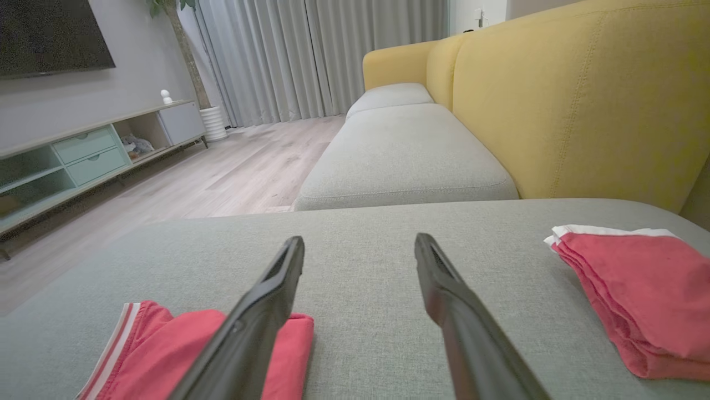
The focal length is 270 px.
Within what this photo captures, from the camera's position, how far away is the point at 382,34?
3.201m

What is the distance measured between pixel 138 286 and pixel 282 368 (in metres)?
0.306

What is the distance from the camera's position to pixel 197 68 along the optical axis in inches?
117.48

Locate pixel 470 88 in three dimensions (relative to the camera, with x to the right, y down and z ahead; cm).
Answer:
(47.3, -55.3, 111.4)

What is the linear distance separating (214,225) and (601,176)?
770 millimetres

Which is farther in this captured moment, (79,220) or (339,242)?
(79,220)

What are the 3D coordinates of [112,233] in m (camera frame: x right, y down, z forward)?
(-1.342, 0.060, 1.474)

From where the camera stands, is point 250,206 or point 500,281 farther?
point 250,206

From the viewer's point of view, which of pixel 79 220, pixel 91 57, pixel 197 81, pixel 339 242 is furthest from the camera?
pixel 197 81

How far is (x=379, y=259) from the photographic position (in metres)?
0.362

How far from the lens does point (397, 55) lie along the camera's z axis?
261.3cm

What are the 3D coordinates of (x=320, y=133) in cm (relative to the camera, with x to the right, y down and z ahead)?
(-35.8, -92.8, 283.7)

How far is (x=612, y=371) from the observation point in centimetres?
21.5

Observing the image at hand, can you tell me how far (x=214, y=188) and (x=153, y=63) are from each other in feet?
6.227

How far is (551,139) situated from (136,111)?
10.011ft

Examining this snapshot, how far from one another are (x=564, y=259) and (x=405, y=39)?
368.1 centimetres

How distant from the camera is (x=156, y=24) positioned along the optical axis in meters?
2.678

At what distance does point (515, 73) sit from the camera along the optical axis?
676 millimetres

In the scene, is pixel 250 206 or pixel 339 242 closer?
pixel 339 242

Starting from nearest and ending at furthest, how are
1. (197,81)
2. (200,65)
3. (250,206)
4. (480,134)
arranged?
(480,134) → (250,206) → (197,81) → (200,65)

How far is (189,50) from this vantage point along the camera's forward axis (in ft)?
9.550

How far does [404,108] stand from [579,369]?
139.2 cm

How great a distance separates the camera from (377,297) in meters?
0.308
